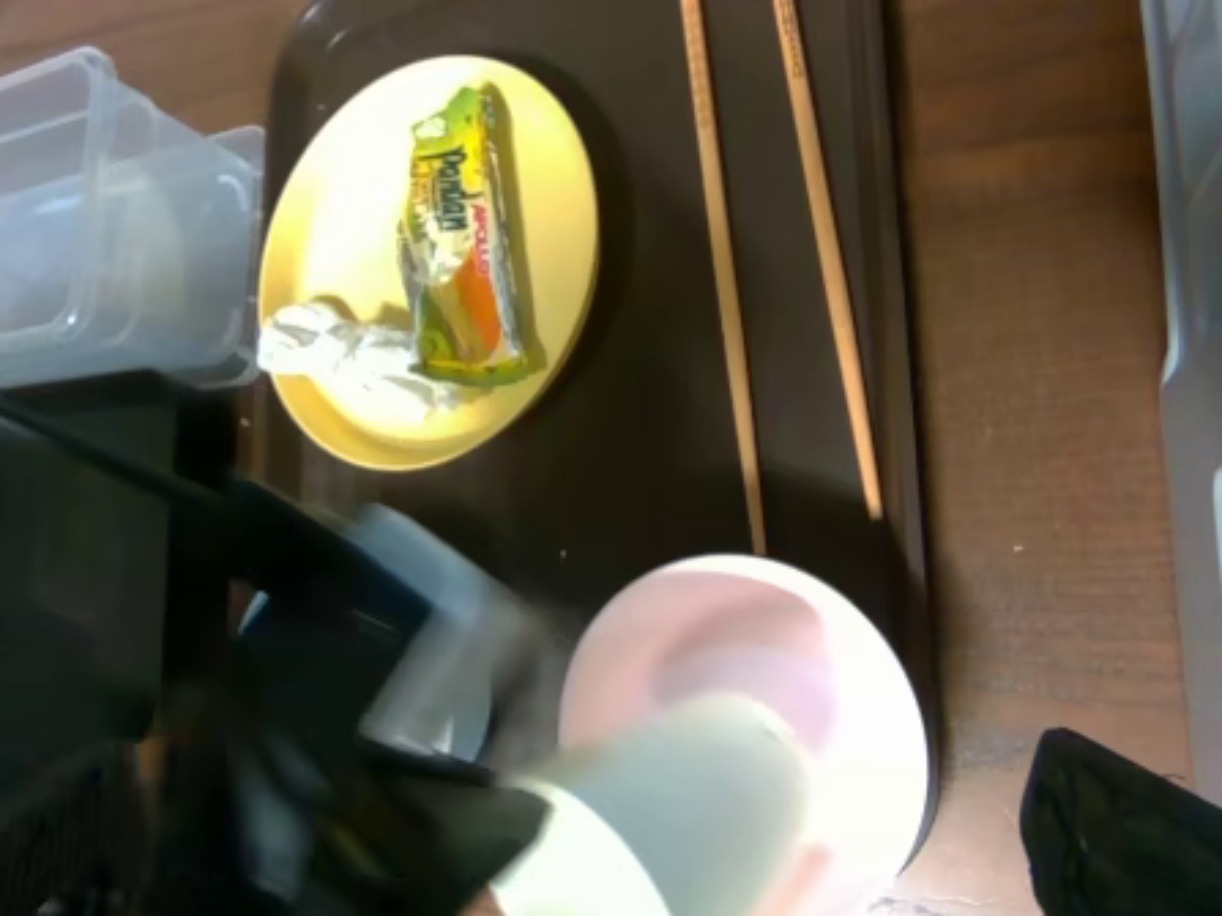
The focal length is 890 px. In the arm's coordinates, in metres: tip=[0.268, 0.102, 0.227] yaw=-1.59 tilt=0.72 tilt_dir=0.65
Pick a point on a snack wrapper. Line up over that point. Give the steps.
Snack wrapper: at (457, 277)
Spot straight below the gripper: (881, 675)
Gap right in the picture ≈ -0.174 m
Gap up in the picture ≈ 0.160 m
Picture right, in the arm's axes = (cos(yaw), sin(yaw)) = (cos(-1.59), sin(-1.59)) = (-0.019, -1.000)
Picture up, in the arm's axes = (-sin(yaw), cos(yaw)) = (1.000, -0.019)
Move = gap right × picture right + gap up × picture up = -0.174 × (-0.019, -1.000) + 0.160 × (1.000, -0.019) = (0.163, 0.171) m
Target = tip + move = (0.268, 0.102) + (0.163, 0.171) = (0.431, 0.273) m
Distance to move = √(0.163² + 0.171²) = 0.236 m
Lined up to begin with (within 0.02 m)? 0.236 ≥ 0.02, so no
